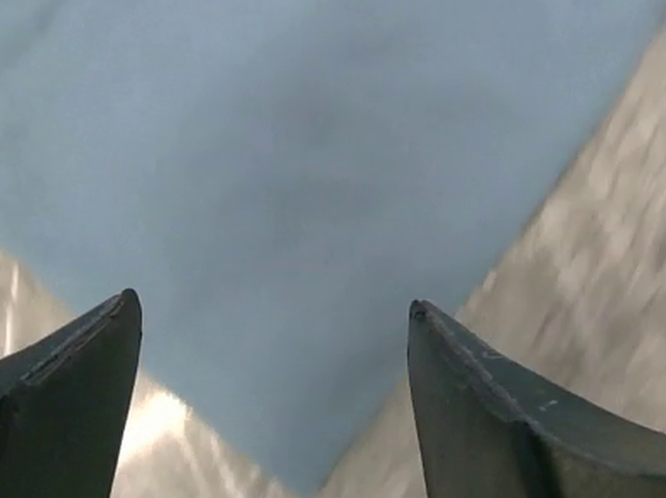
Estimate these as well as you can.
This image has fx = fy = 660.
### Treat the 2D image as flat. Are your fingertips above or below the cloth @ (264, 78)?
Below.

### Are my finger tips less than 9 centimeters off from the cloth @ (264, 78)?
No.

